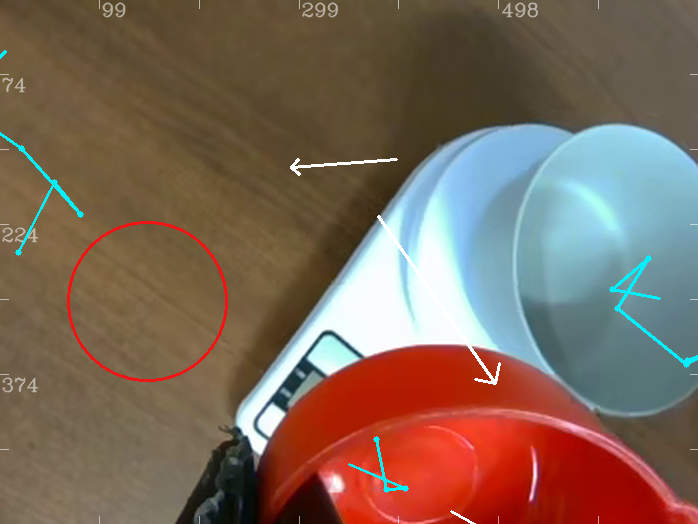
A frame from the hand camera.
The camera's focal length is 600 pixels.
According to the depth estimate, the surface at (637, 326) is 304mm from the camera.
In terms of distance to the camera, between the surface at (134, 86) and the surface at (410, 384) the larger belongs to the surface at (134, 86).
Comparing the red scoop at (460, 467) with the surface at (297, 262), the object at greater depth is the surface at (297, 262).
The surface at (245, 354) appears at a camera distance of 276mm.
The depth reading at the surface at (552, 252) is 302mm.
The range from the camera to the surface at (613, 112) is 386mm.
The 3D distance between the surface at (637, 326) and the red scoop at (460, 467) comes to 232mm.
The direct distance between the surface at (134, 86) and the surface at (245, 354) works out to 133mm.
